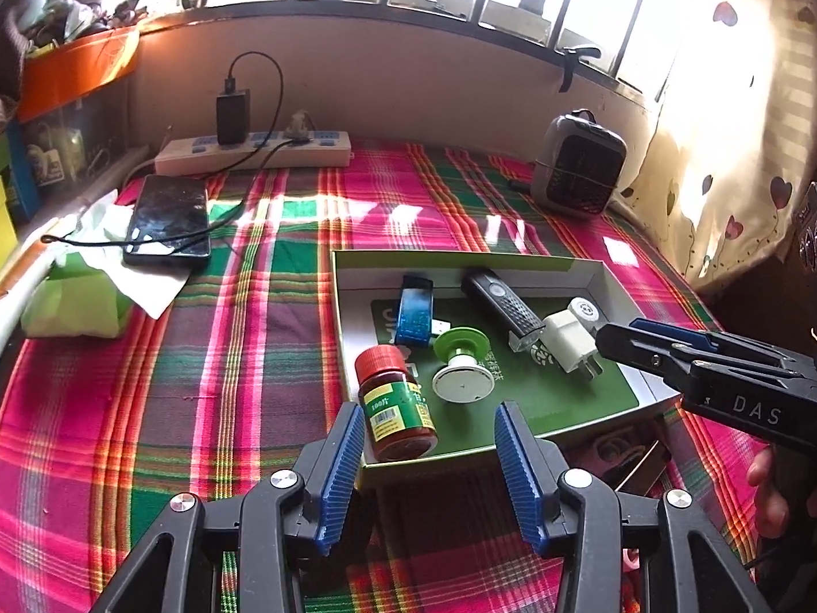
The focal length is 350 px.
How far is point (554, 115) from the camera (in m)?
0.517
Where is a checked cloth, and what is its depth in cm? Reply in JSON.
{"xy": [198, 389], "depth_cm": 17.1}
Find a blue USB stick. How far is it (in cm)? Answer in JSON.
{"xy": [415, 317], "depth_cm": 22.5}
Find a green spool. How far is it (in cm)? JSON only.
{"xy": [463, 363], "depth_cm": 18.5}
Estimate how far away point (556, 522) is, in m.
0.067
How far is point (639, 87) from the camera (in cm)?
49.6
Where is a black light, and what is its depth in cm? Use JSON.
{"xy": [503, 308], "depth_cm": 23.9}
